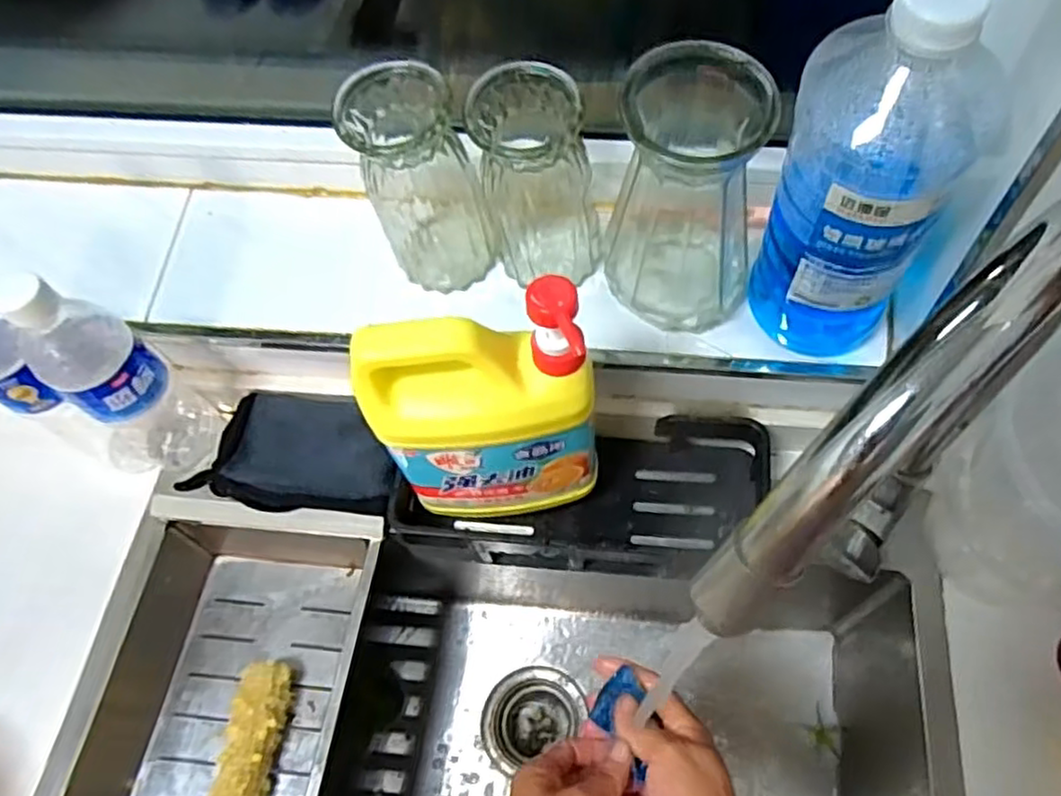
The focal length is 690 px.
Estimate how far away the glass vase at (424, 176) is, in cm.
50.1
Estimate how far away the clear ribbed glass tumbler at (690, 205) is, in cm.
47.1
